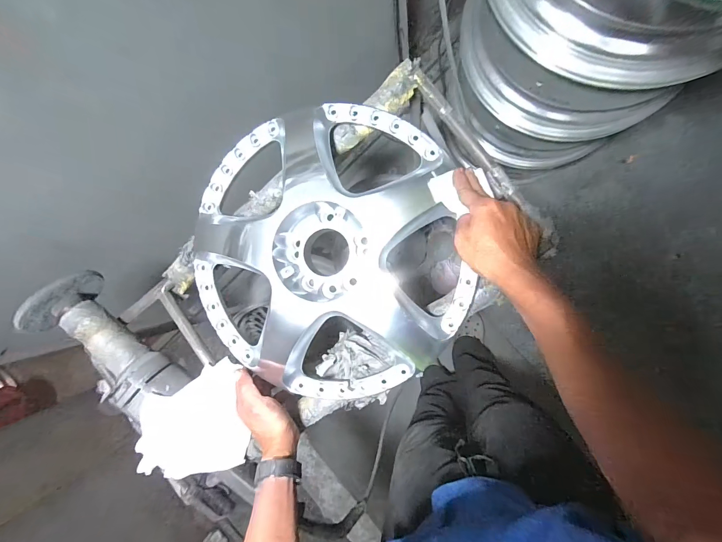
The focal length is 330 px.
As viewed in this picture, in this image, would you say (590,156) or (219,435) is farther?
(590,156)

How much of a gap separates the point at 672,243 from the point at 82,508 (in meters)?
2.144

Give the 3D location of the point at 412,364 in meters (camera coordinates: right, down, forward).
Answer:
(0.074, 0.134, 0.467)

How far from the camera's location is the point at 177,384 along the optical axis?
1.720 feet

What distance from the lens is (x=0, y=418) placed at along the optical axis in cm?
106.4

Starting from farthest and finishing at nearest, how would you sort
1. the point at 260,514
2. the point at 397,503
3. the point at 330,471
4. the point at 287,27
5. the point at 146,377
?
the point at 330,471 > the point at 287,27 > the point at 397,503 > the point at 146,377 > the point at 260,514

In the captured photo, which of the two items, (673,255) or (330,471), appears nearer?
(673,255)

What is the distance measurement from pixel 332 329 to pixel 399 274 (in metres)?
0.424

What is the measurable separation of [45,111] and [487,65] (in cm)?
86.3

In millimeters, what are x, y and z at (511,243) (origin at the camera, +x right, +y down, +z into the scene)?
(163, -30, 353)

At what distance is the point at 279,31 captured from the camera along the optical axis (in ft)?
2.317

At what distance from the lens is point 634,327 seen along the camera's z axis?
1228 mm

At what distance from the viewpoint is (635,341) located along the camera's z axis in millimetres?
1230

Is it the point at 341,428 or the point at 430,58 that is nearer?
the point at 430,58

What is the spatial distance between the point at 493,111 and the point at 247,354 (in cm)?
77.4

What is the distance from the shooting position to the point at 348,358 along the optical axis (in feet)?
1.708

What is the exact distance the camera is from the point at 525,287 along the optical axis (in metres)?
0.333

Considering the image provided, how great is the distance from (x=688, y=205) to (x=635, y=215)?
0.520 ft

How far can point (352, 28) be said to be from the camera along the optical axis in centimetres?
75.2

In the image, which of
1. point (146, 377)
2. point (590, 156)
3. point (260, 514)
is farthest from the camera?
point (590, 156)

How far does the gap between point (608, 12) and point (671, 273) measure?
3.422ft

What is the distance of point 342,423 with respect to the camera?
4.244 ft

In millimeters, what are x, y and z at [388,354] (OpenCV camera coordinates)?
(42, 128, 502)
